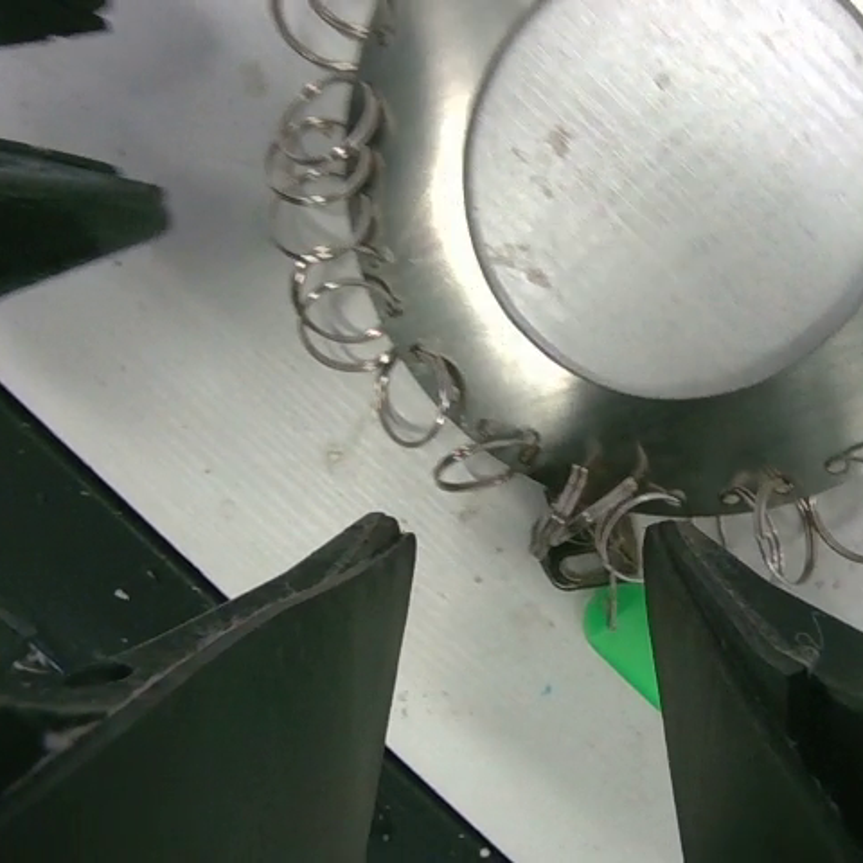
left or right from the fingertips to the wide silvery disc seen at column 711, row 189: right
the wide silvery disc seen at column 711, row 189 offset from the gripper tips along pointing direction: 53 mm
